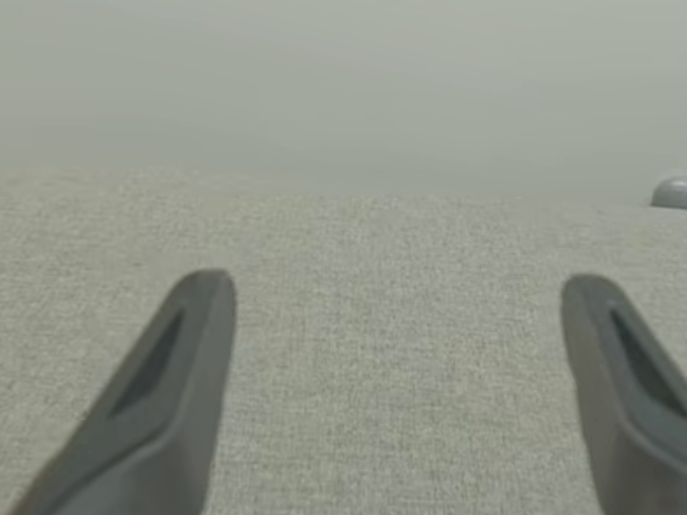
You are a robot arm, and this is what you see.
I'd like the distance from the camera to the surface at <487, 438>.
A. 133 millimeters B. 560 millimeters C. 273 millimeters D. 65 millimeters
C.
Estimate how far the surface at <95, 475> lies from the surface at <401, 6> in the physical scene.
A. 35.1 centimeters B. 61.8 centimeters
B.
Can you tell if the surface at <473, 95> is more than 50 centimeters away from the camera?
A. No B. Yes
B.
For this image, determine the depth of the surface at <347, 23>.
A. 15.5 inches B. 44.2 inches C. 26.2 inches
C.
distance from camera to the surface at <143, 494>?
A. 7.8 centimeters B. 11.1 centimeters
A.
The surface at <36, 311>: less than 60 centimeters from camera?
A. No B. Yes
B.
